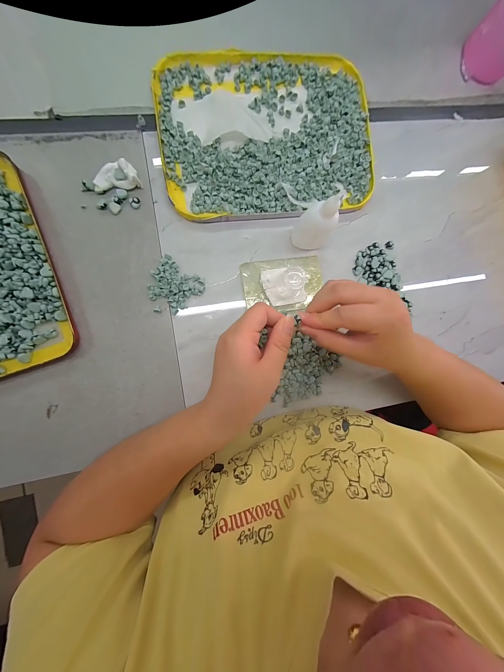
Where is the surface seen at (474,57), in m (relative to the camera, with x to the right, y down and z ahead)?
(0.325, -0.407, 0.328)

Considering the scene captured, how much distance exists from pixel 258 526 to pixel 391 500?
4.44 inches

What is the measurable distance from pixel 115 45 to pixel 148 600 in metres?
0.687

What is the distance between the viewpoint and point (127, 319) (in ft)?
0.899

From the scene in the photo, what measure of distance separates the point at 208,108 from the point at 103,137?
134mm

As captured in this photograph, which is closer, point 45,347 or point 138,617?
point 138,617

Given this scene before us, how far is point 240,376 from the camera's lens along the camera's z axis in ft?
0.599

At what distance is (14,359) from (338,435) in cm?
36.6

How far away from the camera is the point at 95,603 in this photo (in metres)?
0.165

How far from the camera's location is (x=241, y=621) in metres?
0.142

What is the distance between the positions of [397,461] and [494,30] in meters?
0.569

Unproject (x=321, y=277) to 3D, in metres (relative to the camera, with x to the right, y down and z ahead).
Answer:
(0.094, -0.078, 0.302)

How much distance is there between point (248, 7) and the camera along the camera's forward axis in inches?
14.97

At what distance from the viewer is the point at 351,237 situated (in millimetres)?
317

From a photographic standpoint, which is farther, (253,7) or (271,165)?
(253,7)

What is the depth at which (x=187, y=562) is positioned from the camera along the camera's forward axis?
0.590 ft

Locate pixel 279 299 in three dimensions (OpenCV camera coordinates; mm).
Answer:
(36, -47, 289)

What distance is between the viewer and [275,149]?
288 millimetres

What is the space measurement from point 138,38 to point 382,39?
0.383 m

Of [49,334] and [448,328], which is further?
[448,328]

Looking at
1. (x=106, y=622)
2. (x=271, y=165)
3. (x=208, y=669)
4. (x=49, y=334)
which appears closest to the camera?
(x=208, y=669)

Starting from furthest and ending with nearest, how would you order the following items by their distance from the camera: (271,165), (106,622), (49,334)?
1. (271,165)
2. (49,334)
3. (106,622)

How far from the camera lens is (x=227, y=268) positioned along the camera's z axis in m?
0.291
